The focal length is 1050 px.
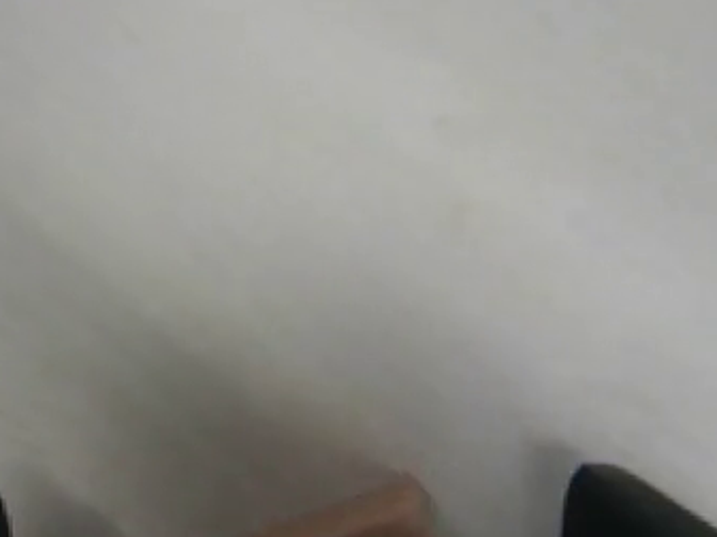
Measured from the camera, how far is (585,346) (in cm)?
14.0

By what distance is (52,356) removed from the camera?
0.463ft

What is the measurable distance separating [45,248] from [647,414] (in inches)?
3.25

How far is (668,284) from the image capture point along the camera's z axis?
140mm

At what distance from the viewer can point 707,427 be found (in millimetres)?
139

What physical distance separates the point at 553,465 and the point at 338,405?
1.13 inches

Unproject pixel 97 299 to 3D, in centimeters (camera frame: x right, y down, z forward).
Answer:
(-3.6, 0.4, 14.1)

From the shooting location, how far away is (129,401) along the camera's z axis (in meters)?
0.140

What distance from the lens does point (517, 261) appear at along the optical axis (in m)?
0.140

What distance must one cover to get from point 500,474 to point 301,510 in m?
0.026

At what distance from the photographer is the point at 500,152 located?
141 millimetres

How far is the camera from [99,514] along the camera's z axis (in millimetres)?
140

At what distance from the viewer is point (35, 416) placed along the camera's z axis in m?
0.141

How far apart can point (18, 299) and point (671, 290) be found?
86 mm

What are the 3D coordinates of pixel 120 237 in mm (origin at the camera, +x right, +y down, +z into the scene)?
(-33, -4, 142)

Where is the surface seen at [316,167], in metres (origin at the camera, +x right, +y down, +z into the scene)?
(-0.006, -0.014, 0.142)
